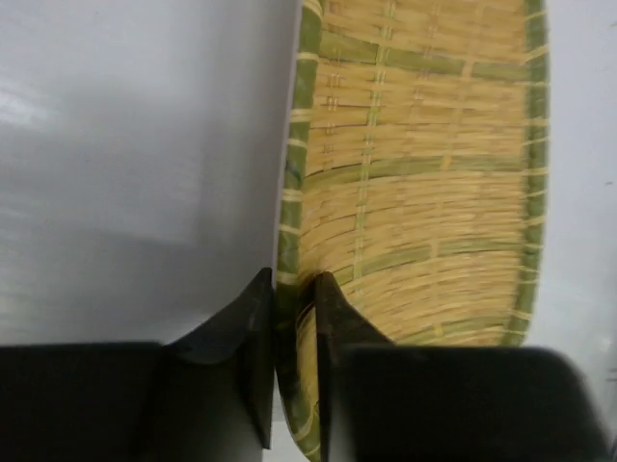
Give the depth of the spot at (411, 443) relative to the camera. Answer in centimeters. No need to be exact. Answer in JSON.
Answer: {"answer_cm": 3}
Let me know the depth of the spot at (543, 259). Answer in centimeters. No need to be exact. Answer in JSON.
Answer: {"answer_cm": 27}
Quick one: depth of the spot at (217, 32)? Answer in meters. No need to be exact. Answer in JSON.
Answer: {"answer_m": 0.13}
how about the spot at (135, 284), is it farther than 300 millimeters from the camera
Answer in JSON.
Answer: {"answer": false}
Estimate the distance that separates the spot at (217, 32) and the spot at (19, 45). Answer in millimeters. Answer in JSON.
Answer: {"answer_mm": 57}
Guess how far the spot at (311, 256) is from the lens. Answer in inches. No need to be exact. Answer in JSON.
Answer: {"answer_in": 6}
